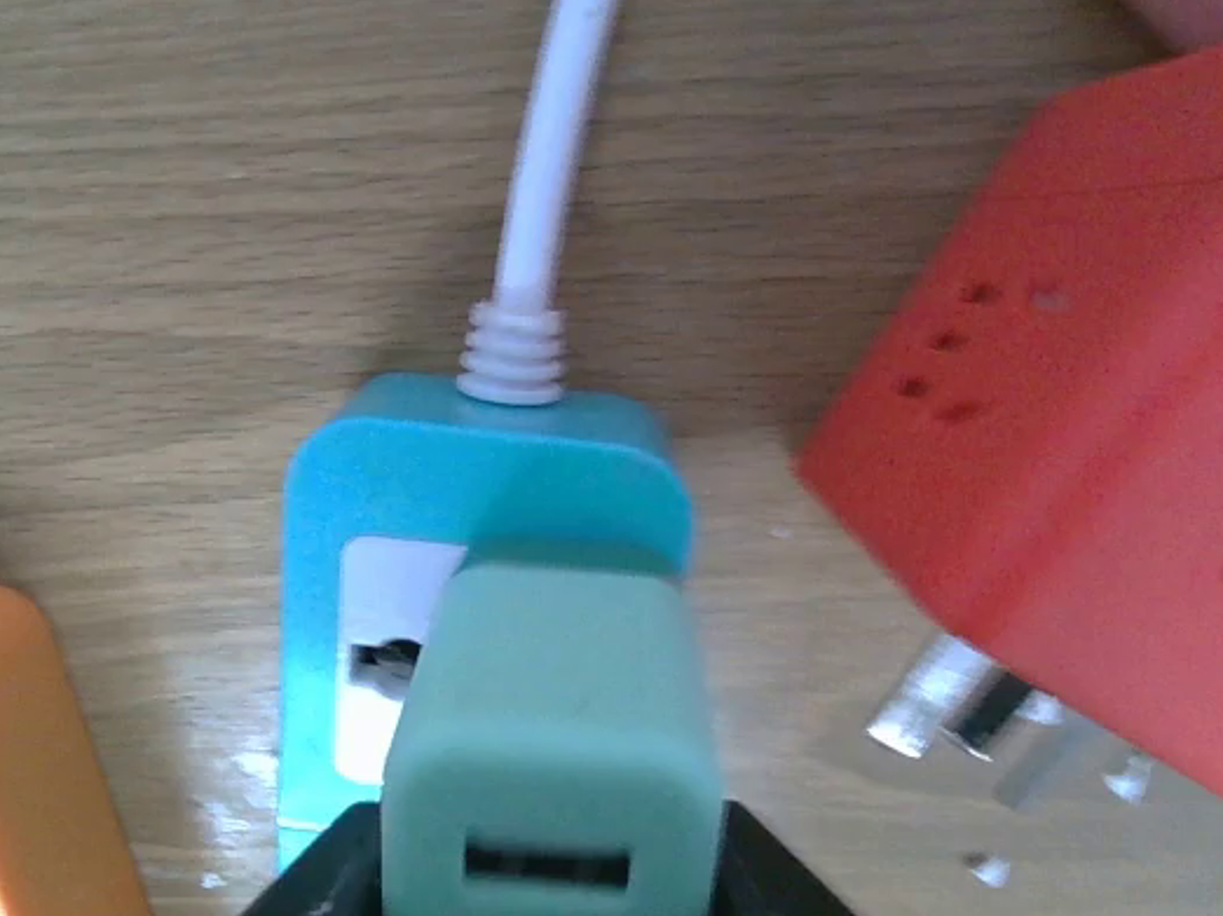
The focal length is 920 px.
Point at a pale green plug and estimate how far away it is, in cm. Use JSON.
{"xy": [554, 788], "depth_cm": 6.7}
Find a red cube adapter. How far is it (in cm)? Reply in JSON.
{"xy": [1053, 448], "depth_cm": 7.7}
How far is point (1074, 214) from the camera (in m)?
0.094
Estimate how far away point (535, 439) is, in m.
0.104
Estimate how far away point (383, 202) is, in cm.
12.5
